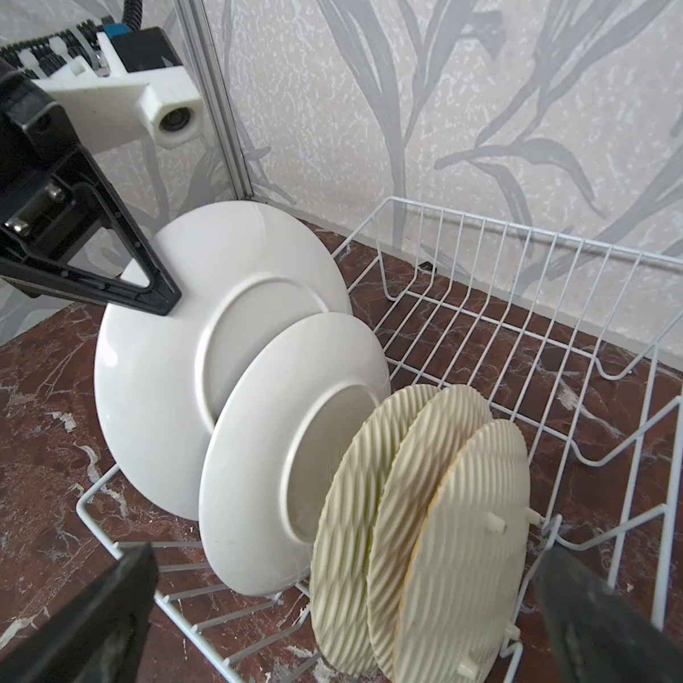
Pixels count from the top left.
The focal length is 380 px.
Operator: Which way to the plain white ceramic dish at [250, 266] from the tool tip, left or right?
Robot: Left
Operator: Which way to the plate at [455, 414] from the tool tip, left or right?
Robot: Right
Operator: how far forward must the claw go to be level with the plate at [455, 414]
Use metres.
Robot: Roughly 0.141 metres
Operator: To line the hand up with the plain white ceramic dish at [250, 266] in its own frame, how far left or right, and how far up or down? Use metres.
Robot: Left by 0.058 metres, up by 0.023 metres
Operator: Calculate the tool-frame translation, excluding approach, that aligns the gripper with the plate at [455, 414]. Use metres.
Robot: Right by 0.071 metres, down by 0.061 metres
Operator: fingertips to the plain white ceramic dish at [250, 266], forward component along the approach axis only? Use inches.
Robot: Roughly 6.5 inches
